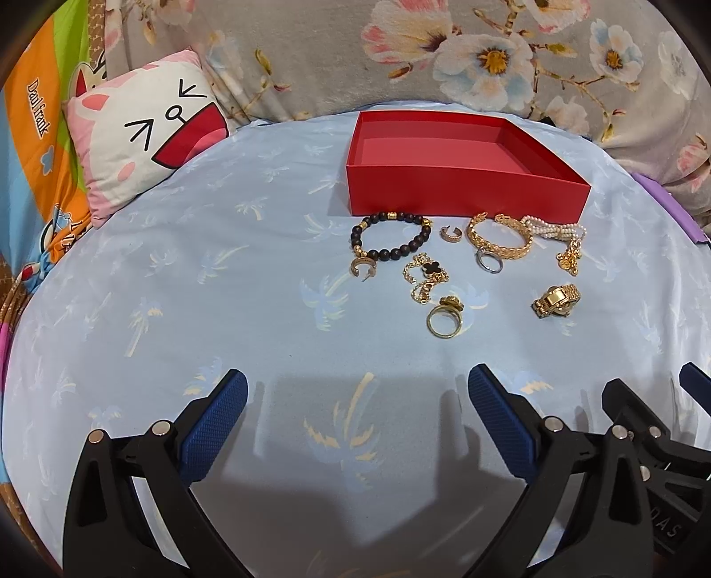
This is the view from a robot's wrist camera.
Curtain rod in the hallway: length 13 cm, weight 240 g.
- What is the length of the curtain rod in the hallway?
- 13 cm
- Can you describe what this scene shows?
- Several pieces of jewellery, including bracelets, earrings and rings, are laid out in front of an open box on a pale cloth. A cushion with a laughing cartoon face sits to the left, and floral fabric hangs behind. Black gripper fingers with blue pads reach in from the bottom.
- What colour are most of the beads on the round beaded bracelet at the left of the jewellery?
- Most of its beads are black or very dark brown.
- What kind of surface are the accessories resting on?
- A light blue patterned cloth
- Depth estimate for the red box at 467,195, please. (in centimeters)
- 21.2 cm.
